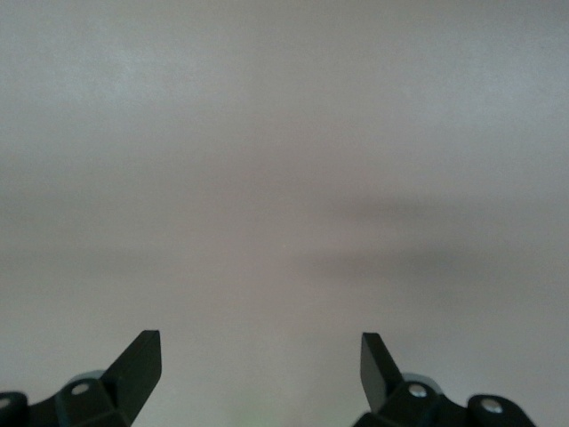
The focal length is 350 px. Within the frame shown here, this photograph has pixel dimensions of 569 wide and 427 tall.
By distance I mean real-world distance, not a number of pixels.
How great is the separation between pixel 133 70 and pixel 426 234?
1.553ft

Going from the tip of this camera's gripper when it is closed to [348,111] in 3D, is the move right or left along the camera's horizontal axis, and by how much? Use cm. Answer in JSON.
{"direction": "right", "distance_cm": 9.5}

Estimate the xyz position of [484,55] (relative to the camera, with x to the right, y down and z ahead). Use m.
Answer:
(0.266, -0.215, 0.459)

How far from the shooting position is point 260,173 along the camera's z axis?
49.0 cm

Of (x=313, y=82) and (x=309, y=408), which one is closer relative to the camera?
(x=313, y=82)

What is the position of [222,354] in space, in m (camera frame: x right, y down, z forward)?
(-0.105, 0.229, 0.562)

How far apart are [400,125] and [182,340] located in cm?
46.8

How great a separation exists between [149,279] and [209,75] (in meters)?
0.313

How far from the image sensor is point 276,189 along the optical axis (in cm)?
49.7

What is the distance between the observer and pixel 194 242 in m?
0.513

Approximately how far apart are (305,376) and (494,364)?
1.063ft

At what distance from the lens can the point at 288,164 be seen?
48.8 centimetres

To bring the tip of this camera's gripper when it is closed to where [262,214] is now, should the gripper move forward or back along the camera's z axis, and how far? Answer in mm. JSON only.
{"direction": "forward", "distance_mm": 341}

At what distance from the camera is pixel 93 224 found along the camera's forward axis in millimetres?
501

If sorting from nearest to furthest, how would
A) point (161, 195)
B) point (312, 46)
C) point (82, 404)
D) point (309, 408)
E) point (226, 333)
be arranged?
point (82, 404) → point (312, 46) → point (161, 195) → point (226, 333) → point (309, 408)

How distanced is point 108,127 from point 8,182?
16.7 cm

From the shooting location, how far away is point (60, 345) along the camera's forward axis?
549 millimetres

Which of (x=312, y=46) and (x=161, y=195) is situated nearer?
(x=312, y=46)

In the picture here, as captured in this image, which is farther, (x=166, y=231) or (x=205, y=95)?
(x=166, y=231)

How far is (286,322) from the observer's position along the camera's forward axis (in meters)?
0.550

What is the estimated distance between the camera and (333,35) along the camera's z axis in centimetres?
44.8

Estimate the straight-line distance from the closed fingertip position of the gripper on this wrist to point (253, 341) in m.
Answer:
0.421

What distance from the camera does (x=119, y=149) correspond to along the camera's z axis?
0.476 metres

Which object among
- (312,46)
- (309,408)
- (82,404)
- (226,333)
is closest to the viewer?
(82,404)

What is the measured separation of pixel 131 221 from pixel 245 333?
248 millimetres

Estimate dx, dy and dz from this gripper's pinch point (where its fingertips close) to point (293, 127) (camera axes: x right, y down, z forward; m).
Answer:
(0.021, -0.180, 0.312)

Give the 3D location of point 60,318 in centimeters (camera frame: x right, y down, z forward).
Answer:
(-35.7, 16.3, 53.7)
